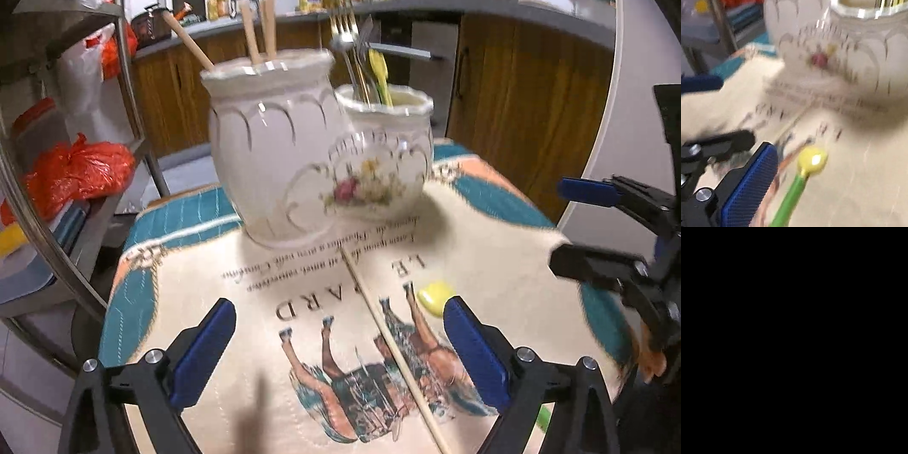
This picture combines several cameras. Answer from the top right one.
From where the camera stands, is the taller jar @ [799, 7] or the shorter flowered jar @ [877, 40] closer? The shorter flowered jar.
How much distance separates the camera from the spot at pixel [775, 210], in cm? 18.1 centimeters.
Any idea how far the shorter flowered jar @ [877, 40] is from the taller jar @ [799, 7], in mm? 80 millimeters.
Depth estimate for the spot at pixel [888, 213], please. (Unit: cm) 15.0 centimeters.
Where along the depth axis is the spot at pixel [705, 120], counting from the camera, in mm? 291 millimeters.
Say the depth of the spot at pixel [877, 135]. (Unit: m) 0.200 meters.
